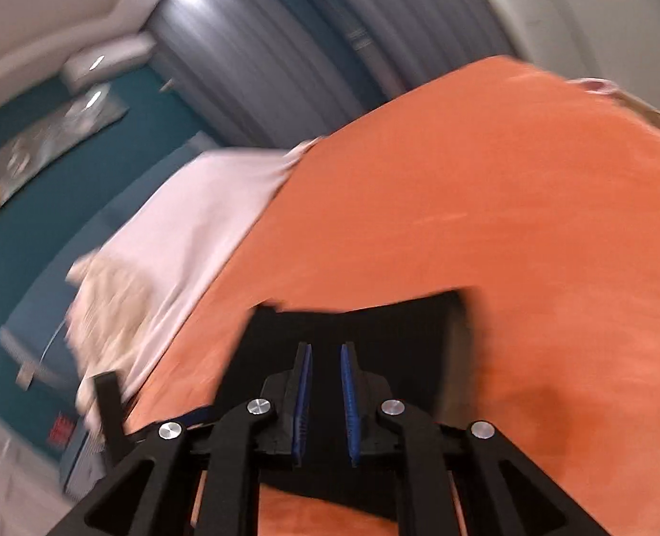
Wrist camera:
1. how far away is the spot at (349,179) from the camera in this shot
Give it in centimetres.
77.9 centimetres or so.
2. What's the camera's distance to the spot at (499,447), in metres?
It's 0.059 metres away.
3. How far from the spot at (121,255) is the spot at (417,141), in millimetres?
It comes to 1052 millimetres.
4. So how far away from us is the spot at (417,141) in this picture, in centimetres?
That's 67.8 centimetres.
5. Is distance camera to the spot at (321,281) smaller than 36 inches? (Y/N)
Y
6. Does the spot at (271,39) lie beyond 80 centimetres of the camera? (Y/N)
Y
